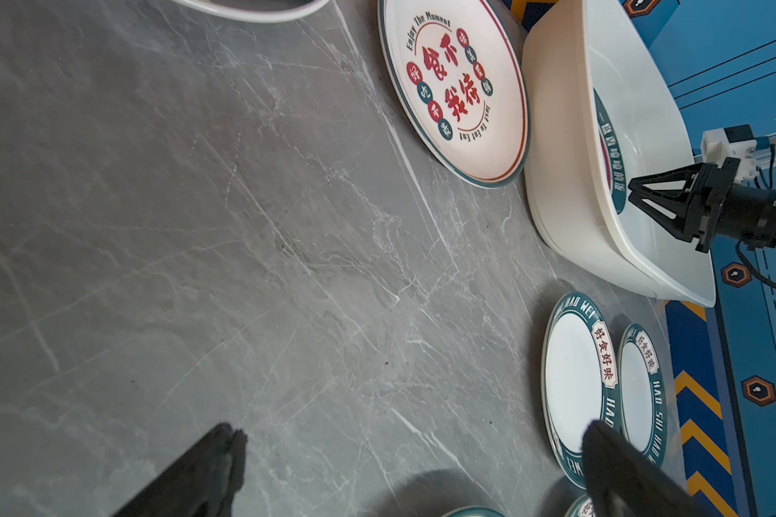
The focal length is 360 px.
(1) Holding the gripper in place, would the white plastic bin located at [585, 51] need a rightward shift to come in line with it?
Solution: No
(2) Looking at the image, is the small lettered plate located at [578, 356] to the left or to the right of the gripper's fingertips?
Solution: Right
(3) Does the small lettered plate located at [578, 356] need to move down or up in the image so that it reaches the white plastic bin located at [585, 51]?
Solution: Up
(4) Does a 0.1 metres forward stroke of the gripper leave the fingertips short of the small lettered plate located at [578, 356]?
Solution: Yes
